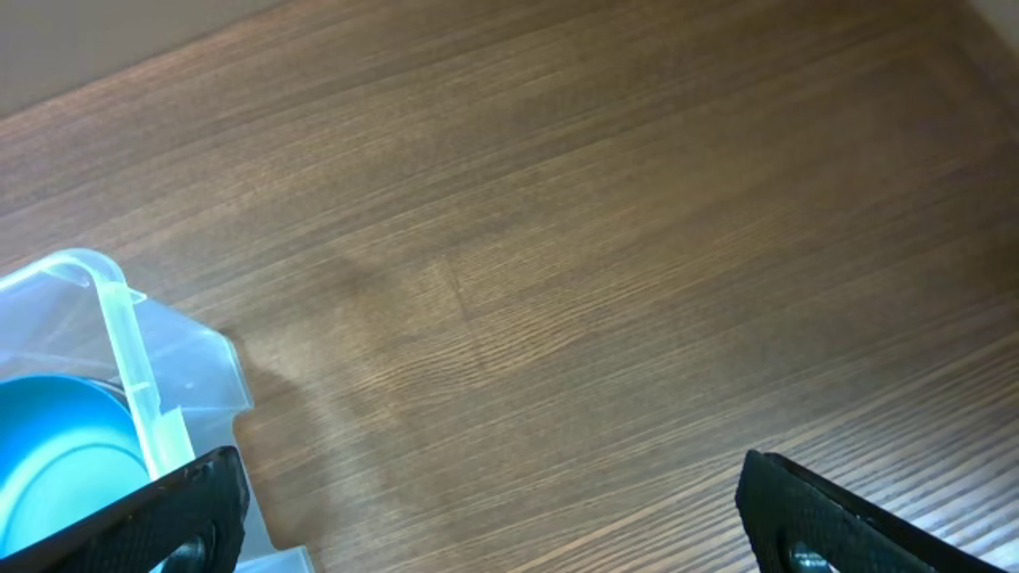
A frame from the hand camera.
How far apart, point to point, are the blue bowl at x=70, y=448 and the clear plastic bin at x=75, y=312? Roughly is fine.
around 11 cm

